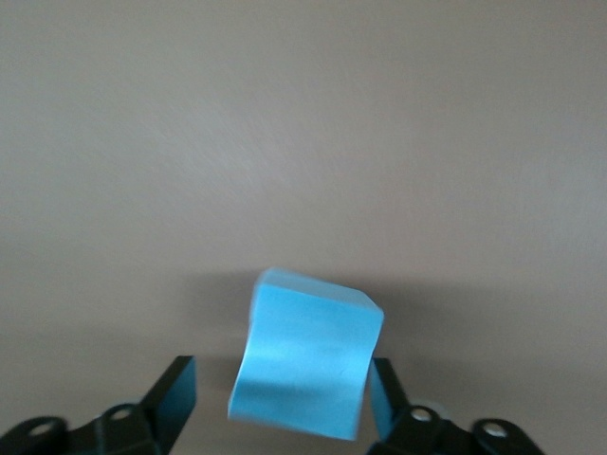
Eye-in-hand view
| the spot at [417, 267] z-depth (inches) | 8.6 |
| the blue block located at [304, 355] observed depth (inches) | 6.2 |
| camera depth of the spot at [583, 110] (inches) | 8.5 |
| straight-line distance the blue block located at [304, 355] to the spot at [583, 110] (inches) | 8.5 |
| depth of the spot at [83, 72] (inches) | 8.5 |
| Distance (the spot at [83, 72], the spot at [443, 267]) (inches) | 9.6 |
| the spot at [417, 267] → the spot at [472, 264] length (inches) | 1.3 |
